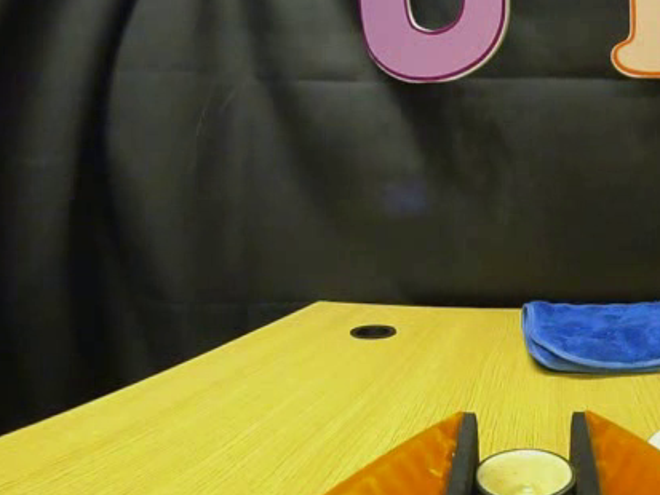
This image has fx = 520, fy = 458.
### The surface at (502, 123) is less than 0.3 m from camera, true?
no

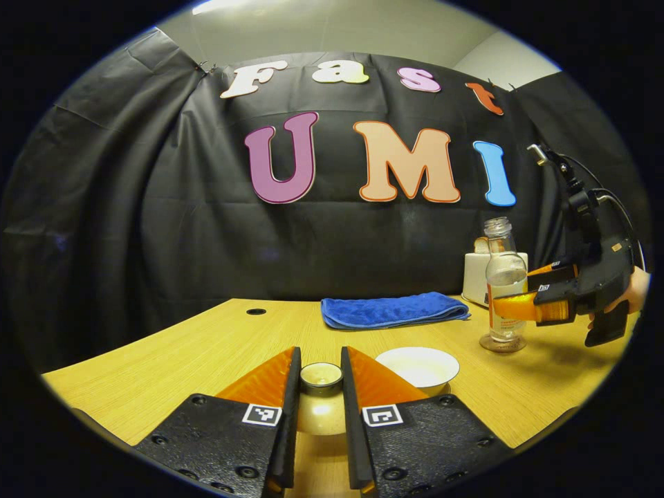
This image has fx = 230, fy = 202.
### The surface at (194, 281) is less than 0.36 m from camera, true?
no

